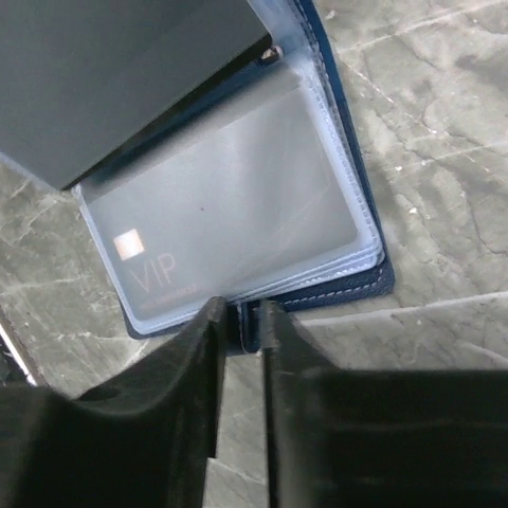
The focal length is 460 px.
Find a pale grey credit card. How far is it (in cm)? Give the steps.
Position in the image: (221, 216)
Edges: (185, 126), (250, 290)
Apparent size = √((250 - 185)² + (290 - 126)²) = 176 px
Actual size ≈ 5.5 cm
Distance from the camera = focal length × actual size / apparent size = 460 × 5.5 / 176 = 14.4 cm
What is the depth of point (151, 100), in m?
0.12
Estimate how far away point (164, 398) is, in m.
0.07
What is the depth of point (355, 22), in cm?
12.7
